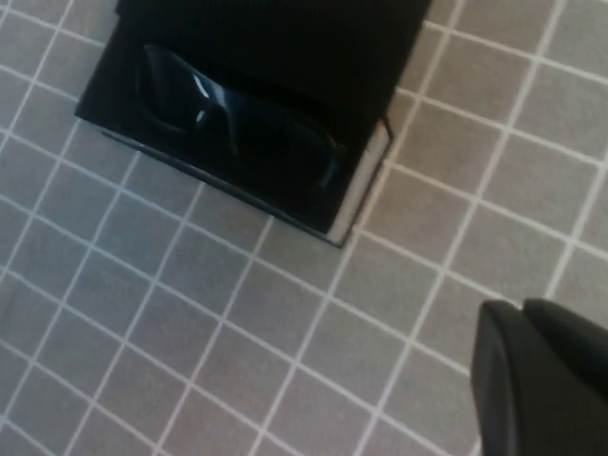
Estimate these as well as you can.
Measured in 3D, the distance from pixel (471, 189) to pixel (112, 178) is 0.209 metres.
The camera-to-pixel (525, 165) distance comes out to 0.288 metres.
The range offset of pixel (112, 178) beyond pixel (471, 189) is 0.056 metres.
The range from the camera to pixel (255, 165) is 0.290 metres.
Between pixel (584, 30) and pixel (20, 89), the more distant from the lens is pixel (20, 89).
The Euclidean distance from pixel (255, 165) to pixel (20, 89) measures 0.193 metres.
